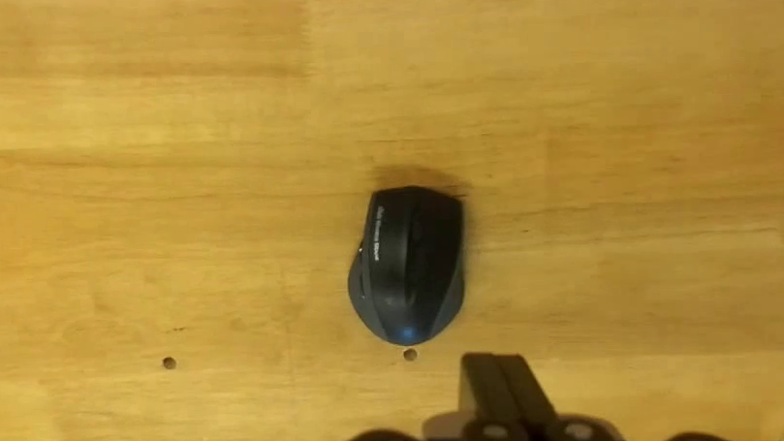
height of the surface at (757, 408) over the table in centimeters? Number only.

0.0

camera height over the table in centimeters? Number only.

40.2

